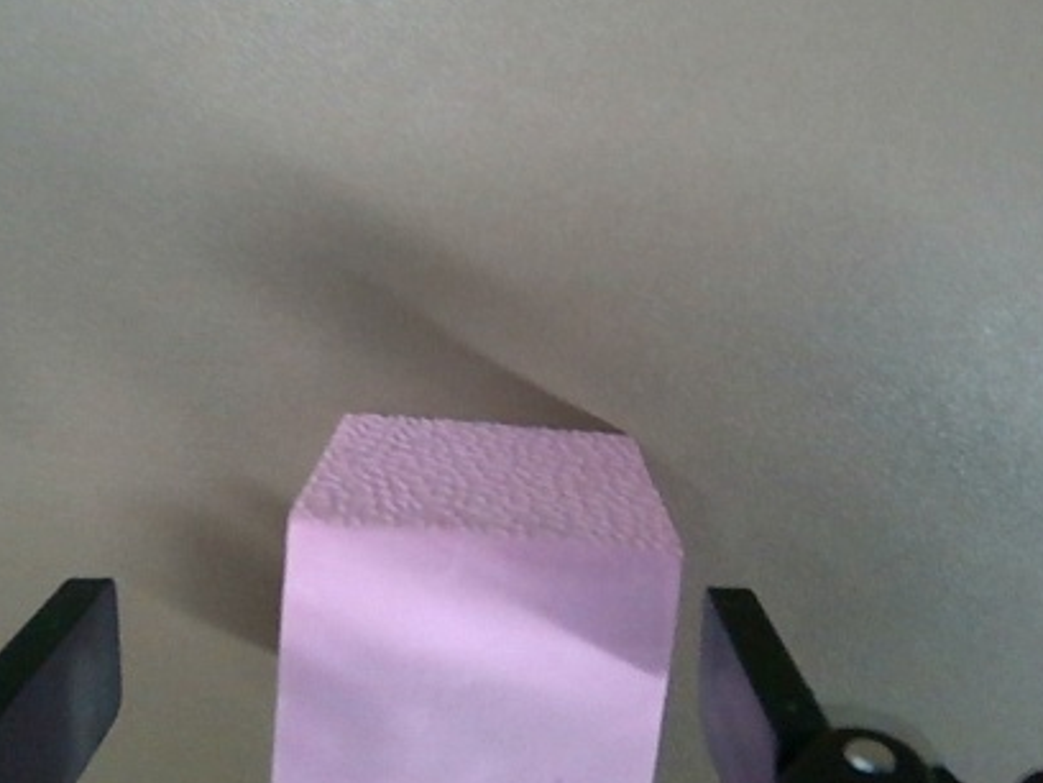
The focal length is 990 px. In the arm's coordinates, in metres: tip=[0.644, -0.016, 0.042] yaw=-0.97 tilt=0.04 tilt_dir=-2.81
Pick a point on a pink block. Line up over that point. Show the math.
Pink block: at (484, 571)
Spot straight below the gripper: (411, 636)
Offset right in the picture ≈ 0.013 m
Offset up in the picture ≈ 0.017 m
Picture right, in the arm's axes = (cos(yaw), sin(yaw)) = (cos(-0.97), sin(-0.97)) = (0.565, -0.825)
Picture up, in the arm's axes = (-sin(yaw), cos(yaw)) = (0.825, 0.565)
Move = offset right * picture right + offset up * picture up = 0.013 * (0.565, -0.825) + 0.017 * (0.825, 0.565) = (0.021, -0.001) m
Target = tip + move = (0.644, -0.016) + (0.021, -0.001) = (0.665, -0.017) m
Distance to move = sqrt(0.021^2 + (-0.001)^2) = 0.021 m
Lined up before the move (within 0.02 m)? 0.021 >= 0.02, so no
